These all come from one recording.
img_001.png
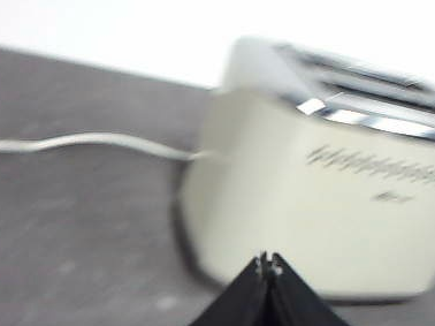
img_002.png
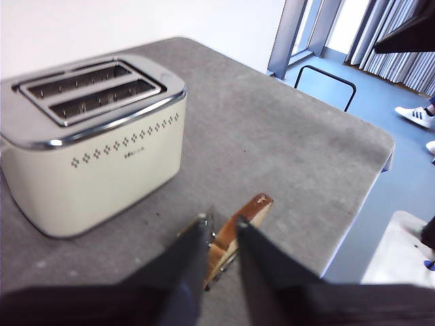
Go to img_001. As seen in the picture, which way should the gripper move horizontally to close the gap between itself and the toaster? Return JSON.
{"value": "right"}

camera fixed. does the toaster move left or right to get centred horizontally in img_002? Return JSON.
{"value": "right"}

